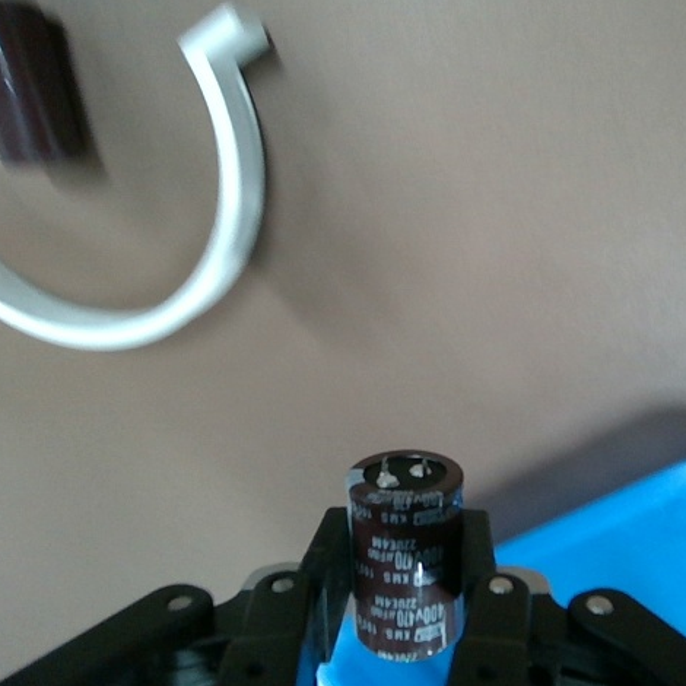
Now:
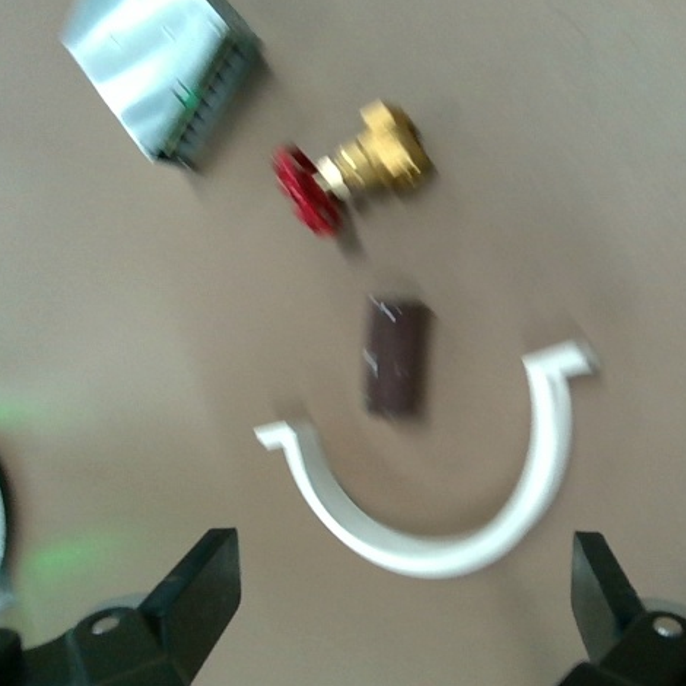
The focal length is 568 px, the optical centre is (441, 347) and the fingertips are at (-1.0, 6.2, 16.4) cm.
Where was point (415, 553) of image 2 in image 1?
[101, 326]
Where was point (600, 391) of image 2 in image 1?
[283, 82]
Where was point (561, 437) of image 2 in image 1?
[244, 141]
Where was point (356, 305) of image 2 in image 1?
out of view
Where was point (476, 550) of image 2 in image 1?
[176, 310]
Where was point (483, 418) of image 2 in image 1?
[160, 149]
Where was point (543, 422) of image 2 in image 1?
[220, 127]
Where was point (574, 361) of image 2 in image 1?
[235, 32]
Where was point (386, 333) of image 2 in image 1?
out of view
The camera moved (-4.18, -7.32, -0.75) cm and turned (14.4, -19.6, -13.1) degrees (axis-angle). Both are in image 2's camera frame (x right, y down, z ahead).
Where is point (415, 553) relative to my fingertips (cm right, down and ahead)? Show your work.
Match in image 1: (101, 326)
Lens distortion: small
With the camera's turn undone = (101, 326) rotated by (-14.4, 19.6, 13.1) degrees = (321, 417)
Shift in y = 417 - 553 = -136 px
Pixels from centre = 417 - 347 = 70 px
Depth = (focal length * move down - pixels from centre * move ahead) / shift = (568 * (-7.32) - 70 * (-0.75)) / (-136) = (-4157.76 - (-52.5)) / (-136) = -4105.26 / (-136) = 30.2 cm
Right of the camera = (x - centre x) * depth / focal length = (415 - 441) * 30.2 / 568 = -1.4 cm
Down from the camera = (y - centre y) * depth / focal length = (553 - 347) * 30.2 / 568 = 11.0 cm
From the fingertips = (right, down, depth) - fingertips = (-1.4, 11.0, 30.2) - (-1.0, 6.2, 16.4) = (-0.4, 4.8, 13.8) cm
Between the fingers? no
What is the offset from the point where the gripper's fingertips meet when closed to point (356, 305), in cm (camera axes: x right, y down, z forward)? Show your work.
Match in image 1: out of view, so can't triangulate
Estimated depth ~ 32.9 cm
Right of the camera = (x - centre x) * depth / focal length = (356 - 441) * 32.9 / 568 = -4.9 cm
Down from the camera = (y - centre y) * depth / focal length = (305 - 347) * 32.9 / 568 = -2.4 cm
From the fingertips = (right, down, depth) - fingertips = (-4.9, -2.4, 32.9) - (-1.0, 6.2, 16.4) = (-3.9, -8.6, 16.5) cm
Between the fingers? no
